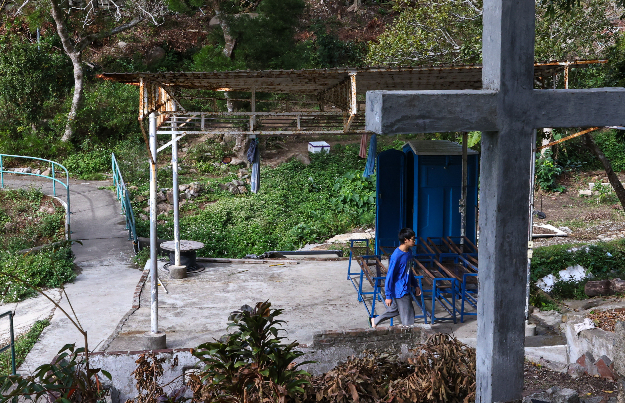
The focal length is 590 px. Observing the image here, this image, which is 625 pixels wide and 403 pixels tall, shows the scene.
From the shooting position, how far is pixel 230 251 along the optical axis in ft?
46.6

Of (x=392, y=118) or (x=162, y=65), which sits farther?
(x=162, y=65)

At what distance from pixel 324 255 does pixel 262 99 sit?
40.5ft

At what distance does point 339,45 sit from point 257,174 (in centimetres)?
1637

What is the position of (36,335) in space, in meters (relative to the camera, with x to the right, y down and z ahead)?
(-4.26, 2.06, 9.13)

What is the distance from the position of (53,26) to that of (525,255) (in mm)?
25825

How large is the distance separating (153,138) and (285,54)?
13705 millimetres

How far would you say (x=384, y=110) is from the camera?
118 inches

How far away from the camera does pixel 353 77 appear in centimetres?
816

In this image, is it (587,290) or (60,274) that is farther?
(60,274)

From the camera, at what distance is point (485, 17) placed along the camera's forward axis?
3.44 metres

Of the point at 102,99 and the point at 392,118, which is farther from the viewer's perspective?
the point at 102,99

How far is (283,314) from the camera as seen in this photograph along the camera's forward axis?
8.26 m

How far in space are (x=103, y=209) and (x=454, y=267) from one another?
11.1 meters

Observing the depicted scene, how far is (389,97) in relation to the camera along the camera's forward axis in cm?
301

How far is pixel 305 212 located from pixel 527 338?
35.7 ft

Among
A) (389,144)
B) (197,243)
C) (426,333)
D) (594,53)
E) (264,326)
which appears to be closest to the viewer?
(264,326)

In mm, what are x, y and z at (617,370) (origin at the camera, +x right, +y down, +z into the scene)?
(1341, 741, 2641)

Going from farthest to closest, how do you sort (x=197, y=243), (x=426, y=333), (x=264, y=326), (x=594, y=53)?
(x=594, y=53)
(x=197, y=243)
(x=426, y=333)
(x=264, y=326)

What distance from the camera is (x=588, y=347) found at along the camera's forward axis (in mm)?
5419

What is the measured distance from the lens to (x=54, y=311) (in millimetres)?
10302

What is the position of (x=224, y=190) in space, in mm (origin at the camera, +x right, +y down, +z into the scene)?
(-2852, -348, 19178)

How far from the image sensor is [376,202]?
33.6 ft
